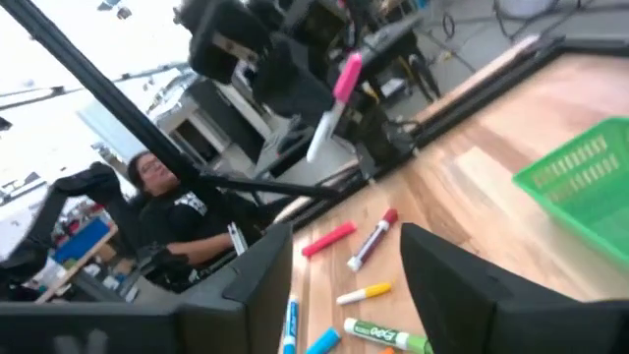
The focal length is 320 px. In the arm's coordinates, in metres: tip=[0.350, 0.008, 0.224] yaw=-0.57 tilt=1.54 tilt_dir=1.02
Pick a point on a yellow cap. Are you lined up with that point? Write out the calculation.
Yellow cap: pixel (380, 288)
Spot straight below the gripper: below the picture
Offset right in the picture ≈ -0.072 m
Offset up in the picture ≈ 0.237 m
Picture right, in the arm's axes = (cos(yaw), sin(yaw)) = (cos(-0.57), sin(-0.57)) = (0.842, -0.540)
Picture up, in the arm's axes = (-sin(yaw), cos(yaw)) = (0.540, 0.842)
Move = offset right * picture right + offset up * picture up = -0.072 * (0.842, -0.540) + 0.237 * (0.540, 0.842) = (0.067, 0.238) m
Goal = tip + move = (0.350, 0.008) + (0.067, 0.238) = (0.417, 0.246) m
Length of the move = sqrt(0.067^2 + 0.238^2) = 0.247 m
Lined up (within 0.02 m)? 0.247 >= 0.02, so no
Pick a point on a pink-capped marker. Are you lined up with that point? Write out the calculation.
Pink-capped marker: pixel (348, 79)
Spot straight below the gripper: below the picture
Offset right in the picture ≈ 0.032 m
Offset up in the picture ≈ 0.150 m
Picture right, in the arm's axes = (cos(yaw), sin(yaw)) = (cos(-0.57), sin(-0.57)) = (0.842, -0.540)
Picture up, in the arm's axes = (-sin(yaw), cos(yaw)) = (0.540, 0.842)
Move = offset right * picture right + offset up * picture up = 0.032 * (0.842, -0.540) + 0.150 * (0.540, 0.842) = (0.108, 0.109) m
Goal = tip + move = (0.350, 0.008) + (0.108, 0.109) = (0.458, 0.117) m
Length of the move = sqrt(0.108^2 + 0.109^2) = 0.153 m
Lined up (within 0.02 m)? 0.153 >= 0.02, so no
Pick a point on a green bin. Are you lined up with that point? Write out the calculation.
Green bin: pixel (575, 181)
Spot straight below the gripper: below the picture
Offset right in the picture ≈ 0.176 m
Offset up in the picture ≈ 0.213 m
Picture right, in the arm's axes = (cos(yaw), sin(yaw)) = (cos(-0.57), sin(-0.57)) = (0.842, -0.540)
Picture up, in the arm's axes = (-sin(yaw), cos(yaw)) = (0.540, 0.842)
Move = offset right * picture right + offset up * picture up = 0.176 * (0.842, -0.540) + 0.213 * (0.540, 0.842) = (0.263, 0.084) m
Goal = tip + move = (0.350, 0.008) + (0.263, 0.084) = (0.613, 0.092) m
Length of the move = sqrt(0.263^2 + 0.084^2) = 0.276 m
Lined up (within 0.02 m)? 0.276 >= 0.02, so no
